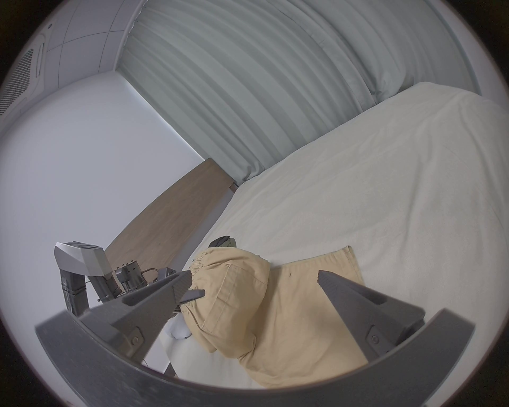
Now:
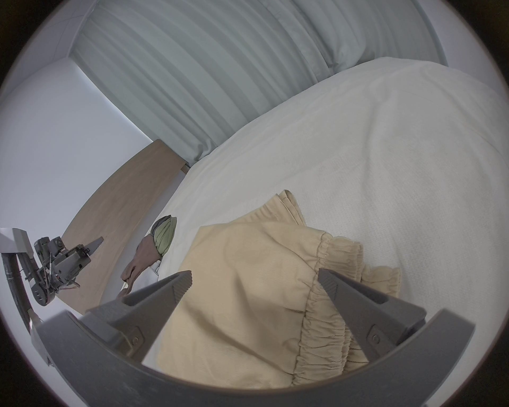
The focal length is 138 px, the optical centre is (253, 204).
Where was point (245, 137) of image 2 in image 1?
[297, 168]
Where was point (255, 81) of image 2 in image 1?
[303, 109]
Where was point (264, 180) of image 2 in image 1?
[327, 228]
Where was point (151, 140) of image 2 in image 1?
[203, 158]
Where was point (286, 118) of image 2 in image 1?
[339, 158]
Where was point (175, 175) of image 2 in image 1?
[224, 192]
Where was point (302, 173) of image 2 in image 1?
[359, 231]
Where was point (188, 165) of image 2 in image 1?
[236, 184]
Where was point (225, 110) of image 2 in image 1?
[274, 136]
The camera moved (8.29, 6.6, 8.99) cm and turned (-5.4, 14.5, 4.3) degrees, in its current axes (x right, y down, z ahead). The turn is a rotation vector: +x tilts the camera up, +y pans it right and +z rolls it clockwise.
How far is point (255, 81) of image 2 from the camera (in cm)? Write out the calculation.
Match in image 1: (303, 109)
Lens distortion: too large to triangulate
Estimated depth ≈ 77.7 cm
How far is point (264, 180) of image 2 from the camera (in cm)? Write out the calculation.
Match in image 1: (327, 228)
Lens distortion: too large to triangulate
Estimated depth ≈ 27.5 cm
